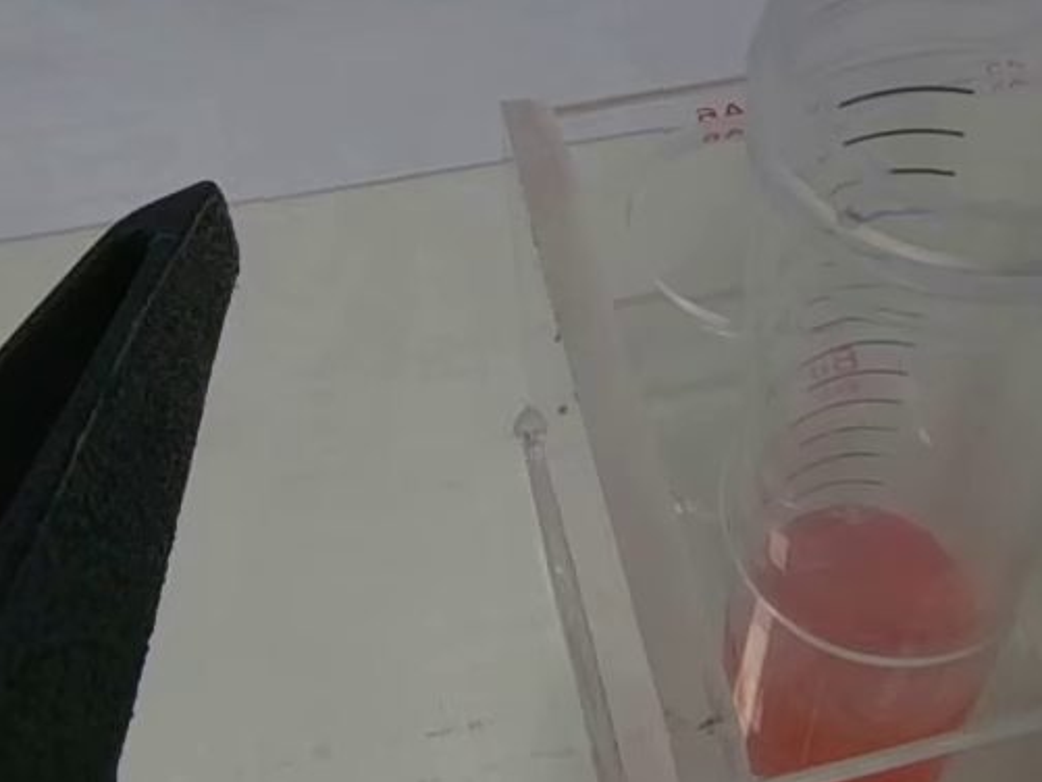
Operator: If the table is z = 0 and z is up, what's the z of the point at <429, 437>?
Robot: 0.0 centimetres.
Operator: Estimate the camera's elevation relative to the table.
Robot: 18.3 centimetres.
